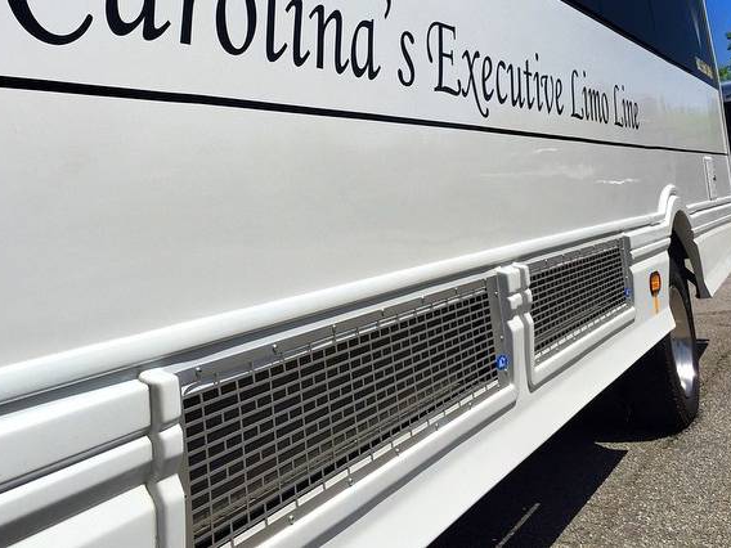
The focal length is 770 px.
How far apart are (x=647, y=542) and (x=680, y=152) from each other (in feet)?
7.74

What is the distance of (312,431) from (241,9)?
85 centimetres

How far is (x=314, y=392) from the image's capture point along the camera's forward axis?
1615 millimetres

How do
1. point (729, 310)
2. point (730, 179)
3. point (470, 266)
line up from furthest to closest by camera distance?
point (729, 310) → point (730, 179) → point (470, 266)

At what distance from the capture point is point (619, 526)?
10.4ft

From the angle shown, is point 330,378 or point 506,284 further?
point 506,284

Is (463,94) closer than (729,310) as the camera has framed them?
Yes

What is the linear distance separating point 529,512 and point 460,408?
161 centimetres

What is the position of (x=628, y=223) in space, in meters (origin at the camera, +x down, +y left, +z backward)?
(-0.22, -1.15, -3.38)

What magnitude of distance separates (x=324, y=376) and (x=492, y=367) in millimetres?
737

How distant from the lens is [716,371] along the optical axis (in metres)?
5.47

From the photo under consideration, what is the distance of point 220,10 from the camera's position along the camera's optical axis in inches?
55.4

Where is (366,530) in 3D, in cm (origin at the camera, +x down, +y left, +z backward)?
(55, 0, -166)

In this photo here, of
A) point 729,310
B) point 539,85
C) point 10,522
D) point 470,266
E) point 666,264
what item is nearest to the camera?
point 10,522

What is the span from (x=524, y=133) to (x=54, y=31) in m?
1.72

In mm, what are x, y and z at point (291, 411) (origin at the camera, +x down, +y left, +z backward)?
(275, 149, -1545)

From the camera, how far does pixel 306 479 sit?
156 centimetres

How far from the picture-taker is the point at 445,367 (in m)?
2.03

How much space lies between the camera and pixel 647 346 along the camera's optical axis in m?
3.47

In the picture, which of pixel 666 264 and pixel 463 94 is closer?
pixel 463 94

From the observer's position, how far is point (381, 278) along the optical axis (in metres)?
1.77

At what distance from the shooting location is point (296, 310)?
1.52 m

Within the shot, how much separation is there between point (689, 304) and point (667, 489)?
49.6 inches
